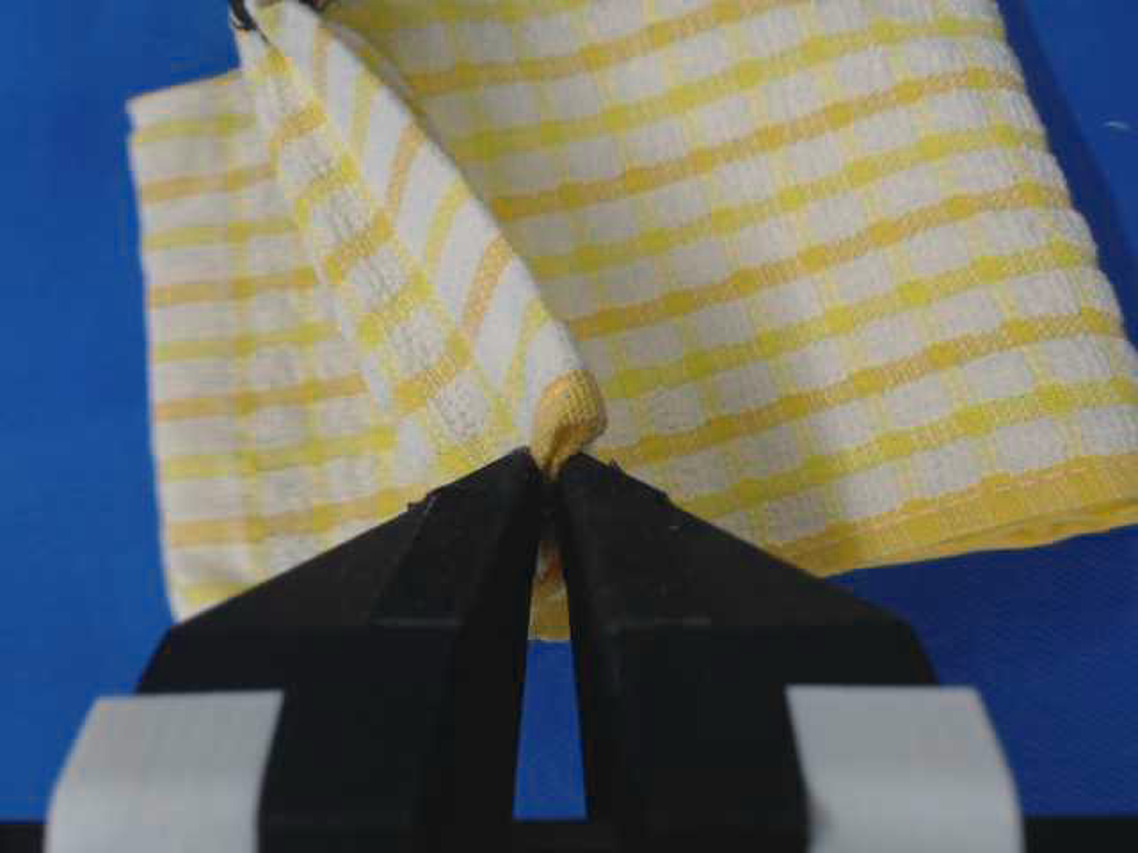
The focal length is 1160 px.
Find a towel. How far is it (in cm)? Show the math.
Location: (756, 253)
Edge pixels: (148, 313), (1094, 253)
Size in pixels = sqrt((1094 - 148)^2 + (313 - 253)^2) = 948 px
True size ≈ 18.5 cm
Distance = focal length * true size / size in pixels = 1160 * 18.5 / 948 = 22.6 cm
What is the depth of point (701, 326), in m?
0.21
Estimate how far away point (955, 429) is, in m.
0.20
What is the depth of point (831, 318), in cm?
21.2
